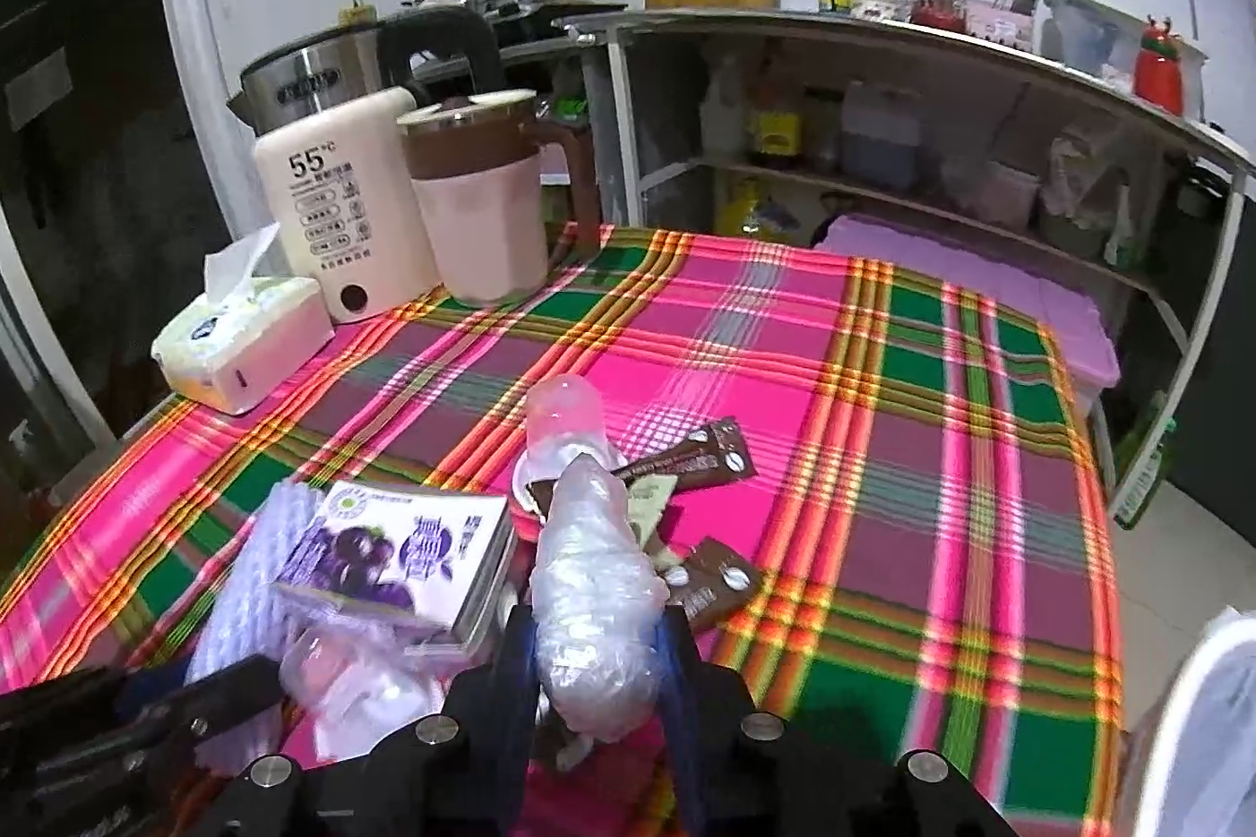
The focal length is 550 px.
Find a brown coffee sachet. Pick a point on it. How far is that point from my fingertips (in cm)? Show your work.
Where the fingertips would meet: at (595, 640), depth ≈ 12.9 cm
Brown coffee sachet: at (712, 582), depth ≈ 17.0 cm
Ahead = object depth - fingertip depth = 17.0 - 12.9 = 4.1 cm
Right of the fingertips ≈ 3.7 cm
Down from the fingertips ≈ -0.7 cm
Distance = sqrt(ahead^2 + right^2 + down^2) = sqrt(4.1^2 + 3.7^2 + (-0.7)^2) = 5.6 cm
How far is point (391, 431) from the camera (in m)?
0.264
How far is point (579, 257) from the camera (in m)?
0.384
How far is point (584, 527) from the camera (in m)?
0.125
